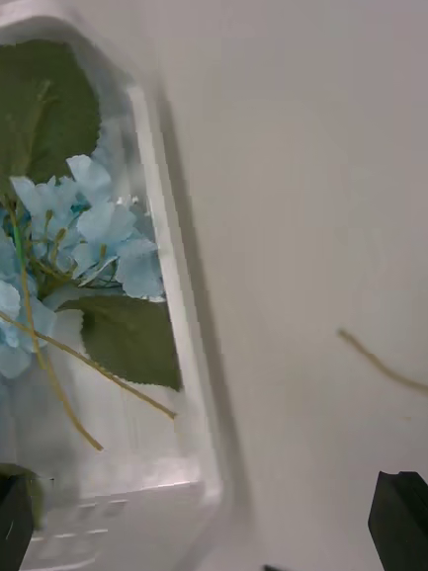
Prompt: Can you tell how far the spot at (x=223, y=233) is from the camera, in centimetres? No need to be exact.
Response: That's 33 cm.

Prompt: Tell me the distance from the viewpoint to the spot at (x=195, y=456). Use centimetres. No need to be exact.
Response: Around 31 cm.

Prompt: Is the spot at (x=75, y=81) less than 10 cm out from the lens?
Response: no

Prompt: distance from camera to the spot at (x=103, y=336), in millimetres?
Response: Looks like 318 mm.

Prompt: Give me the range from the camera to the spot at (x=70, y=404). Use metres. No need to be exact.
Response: It's roughly 0.33 m from the lens.

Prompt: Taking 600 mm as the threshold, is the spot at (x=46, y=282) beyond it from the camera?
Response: no

